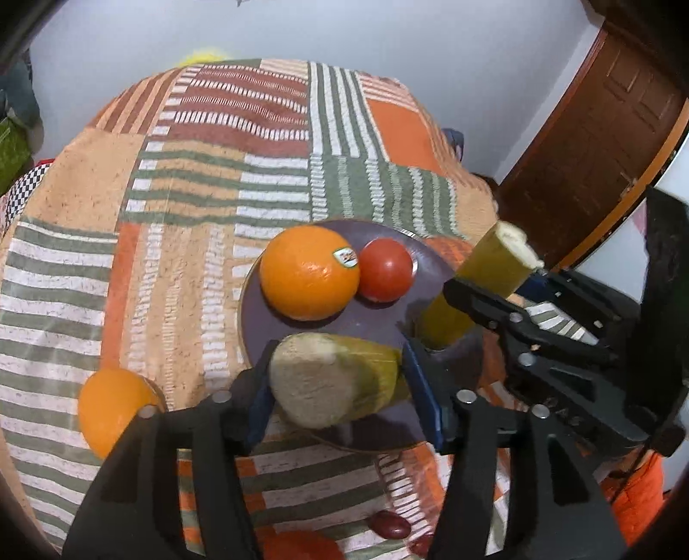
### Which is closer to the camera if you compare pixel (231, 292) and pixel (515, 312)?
pixel (515, 312)

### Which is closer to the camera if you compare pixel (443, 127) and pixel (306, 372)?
pixel (306, 372)

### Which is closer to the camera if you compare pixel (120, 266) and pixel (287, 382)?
pixel (287, 382)

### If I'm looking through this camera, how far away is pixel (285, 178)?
roughly 27.8 centimeters

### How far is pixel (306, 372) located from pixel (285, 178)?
roughly 24.3 centimeters

